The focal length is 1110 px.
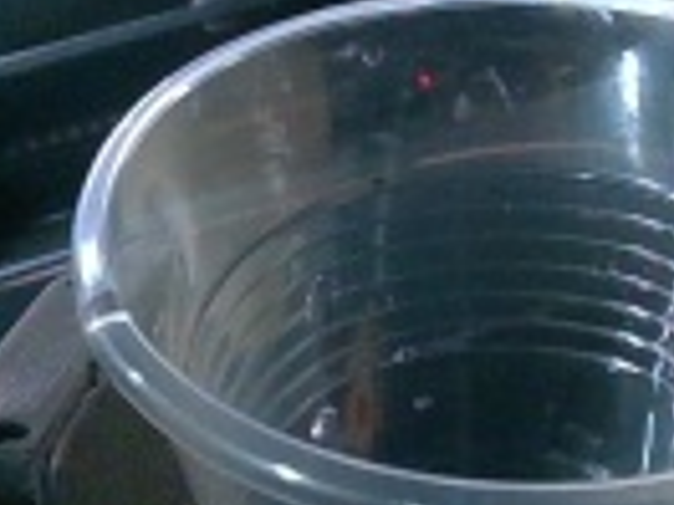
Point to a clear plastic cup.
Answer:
[528,425]

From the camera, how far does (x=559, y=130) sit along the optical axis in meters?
0.124

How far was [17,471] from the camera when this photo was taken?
0.244 ft

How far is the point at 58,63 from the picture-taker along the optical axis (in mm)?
1390

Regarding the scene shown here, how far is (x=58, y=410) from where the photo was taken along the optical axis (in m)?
0.079
